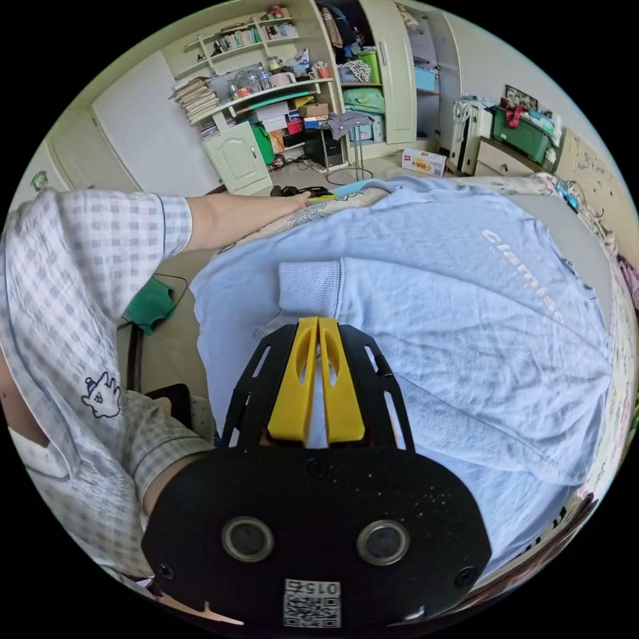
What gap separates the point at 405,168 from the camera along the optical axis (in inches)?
77.25

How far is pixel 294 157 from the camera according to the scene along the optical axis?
2363mm

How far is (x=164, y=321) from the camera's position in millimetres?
1400

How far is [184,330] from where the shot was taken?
51.47 inches

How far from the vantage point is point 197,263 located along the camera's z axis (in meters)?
1.661

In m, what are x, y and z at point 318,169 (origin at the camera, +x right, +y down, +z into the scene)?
(0.021, -2.222, 2.135)

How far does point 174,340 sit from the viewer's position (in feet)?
4.226

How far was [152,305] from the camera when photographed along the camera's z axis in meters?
1.255

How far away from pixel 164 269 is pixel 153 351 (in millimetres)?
1100

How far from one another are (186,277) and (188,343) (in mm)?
789

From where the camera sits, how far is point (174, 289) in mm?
1551

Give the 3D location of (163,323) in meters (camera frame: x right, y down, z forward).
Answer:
(-1.421, -0.016, 1.391)

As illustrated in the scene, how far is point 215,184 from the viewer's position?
2300 millimetres

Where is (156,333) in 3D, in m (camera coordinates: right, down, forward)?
(-1.481, 0.070, 1.356)

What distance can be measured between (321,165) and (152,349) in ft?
10.055
